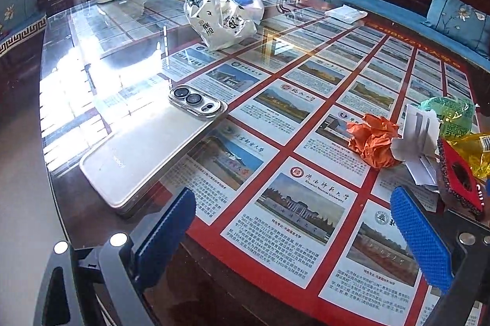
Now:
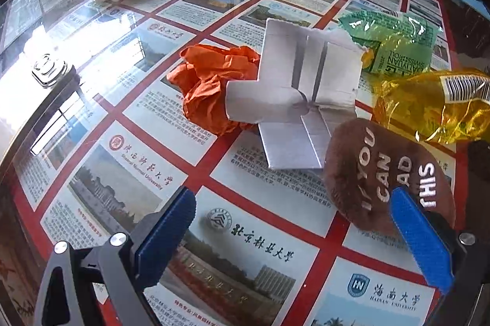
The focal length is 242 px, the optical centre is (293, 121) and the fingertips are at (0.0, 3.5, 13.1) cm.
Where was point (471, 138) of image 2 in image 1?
out of view
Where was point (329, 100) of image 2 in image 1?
[430, 152]
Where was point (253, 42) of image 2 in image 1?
[365, 111]
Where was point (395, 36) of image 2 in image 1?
[452, 113]
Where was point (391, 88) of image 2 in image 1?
[453, 145]
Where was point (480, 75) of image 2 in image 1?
out of view
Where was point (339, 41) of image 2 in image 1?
[432, 120]
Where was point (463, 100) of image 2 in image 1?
out of view
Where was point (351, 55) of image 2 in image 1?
[438, 127]
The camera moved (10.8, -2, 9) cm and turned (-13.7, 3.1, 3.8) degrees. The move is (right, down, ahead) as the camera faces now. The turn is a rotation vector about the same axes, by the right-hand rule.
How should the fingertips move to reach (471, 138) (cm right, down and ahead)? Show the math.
In image 1: out of view, so can't triangulate
Estimated depth ≈ 15.4 cm
Right of the camera ≈ 14.1 cm
Down from the camera ≈ 1.4 cm
Offset = (right, down, depth) - fingertips = (14.1, 1.4, 15.4) - (0.0, 3.5, 13.1) = (14.1, -2.1, 2.3) cm
Would the fingertips close on that exact spot? no
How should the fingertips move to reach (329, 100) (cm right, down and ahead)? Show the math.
In image 1: (430, 152)
Lens distortion: too large to triangulate
Estimated depth ≈ 14.1 cm
Right of the camera = (x - centre x) · depth / focal length = (329 - 293) · 14.1 / 242 = 2.1 cm
Down from the camera = (y - centre y) · depth / focal length = (100 - 121) · 14.1 / 242 = -1.2 cm
Offset = (right, down, depth) - fingertips = (2.1, -1.2, 14.1) - (0.0, 3.5, 13.1) = (2.1, -4.7, 1.0) cm
Would the fingertips close on that exact spot? no
